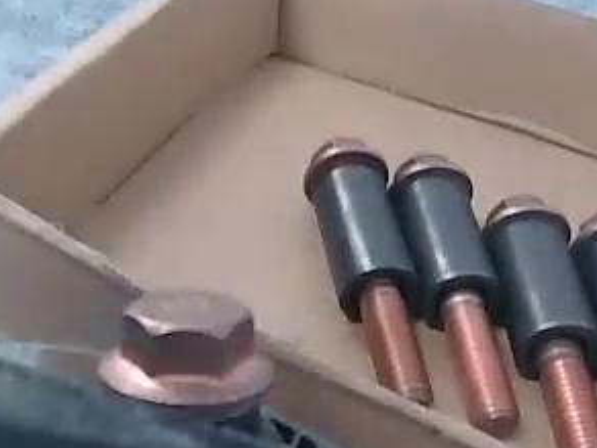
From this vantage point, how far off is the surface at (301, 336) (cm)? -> 20.2
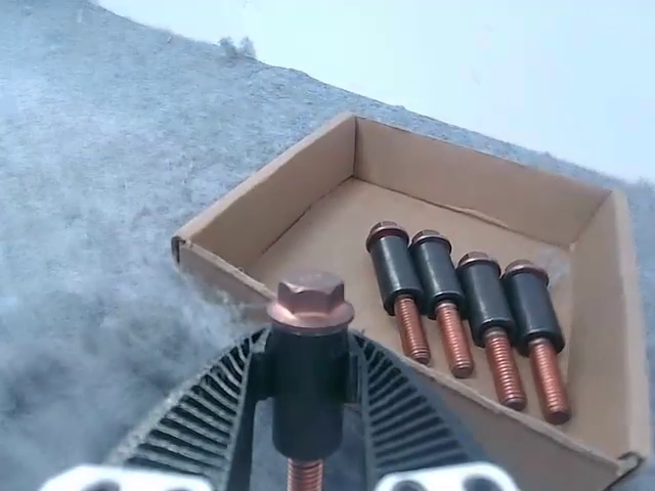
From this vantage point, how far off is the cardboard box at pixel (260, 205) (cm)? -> 20.4
